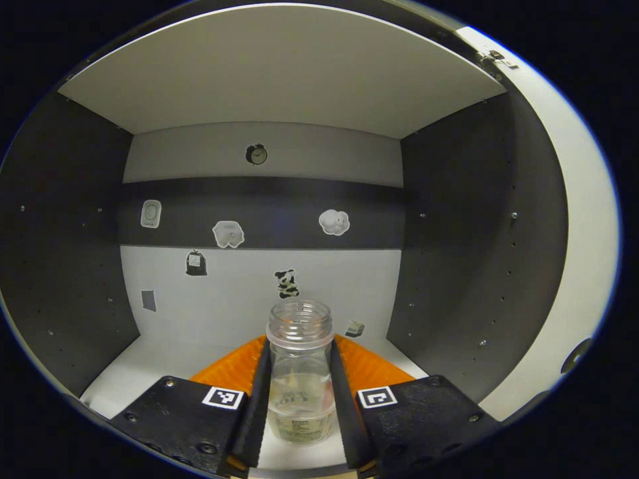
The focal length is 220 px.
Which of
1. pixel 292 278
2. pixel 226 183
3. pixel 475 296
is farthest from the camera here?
pixel 292 278

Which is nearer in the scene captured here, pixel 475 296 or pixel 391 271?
pixel 475 296

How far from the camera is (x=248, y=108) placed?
0.23 metres

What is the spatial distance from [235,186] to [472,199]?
29.9 cm

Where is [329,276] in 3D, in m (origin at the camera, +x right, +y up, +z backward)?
(0.015, -0.062, -0.310)

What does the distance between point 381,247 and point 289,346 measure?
250 millimetres

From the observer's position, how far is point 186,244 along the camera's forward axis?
10.25 inches

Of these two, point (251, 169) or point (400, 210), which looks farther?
point (400, 210)

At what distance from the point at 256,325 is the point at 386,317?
0.736 ft

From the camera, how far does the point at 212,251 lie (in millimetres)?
270

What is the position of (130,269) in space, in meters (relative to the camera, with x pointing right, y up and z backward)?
(-0.304, -0.055, -0.240)

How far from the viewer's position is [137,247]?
0.788 ft

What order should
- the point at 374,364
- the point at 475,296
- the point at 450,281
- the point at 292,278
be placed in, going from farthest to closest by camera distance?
1. the point at 292,278
2. the point at 450,281
3. the point at 475,296
4. the point at 374,364

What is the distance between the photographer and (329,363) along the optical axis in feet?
0.36

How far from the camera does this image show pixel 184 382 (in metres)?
0.06

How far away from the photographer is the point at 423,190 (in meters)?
0.28

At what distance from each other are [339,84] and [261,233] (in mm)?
241

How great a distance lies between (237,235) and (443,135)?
1.075 feet

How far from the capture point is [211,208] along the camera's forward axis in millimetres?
262

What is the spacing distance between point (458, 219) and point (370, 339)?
0.28m

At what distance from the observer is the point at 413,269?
0.30 metres

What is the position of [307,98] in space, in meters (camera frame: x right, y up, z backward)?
(-0.011, 0.201, -0.213)
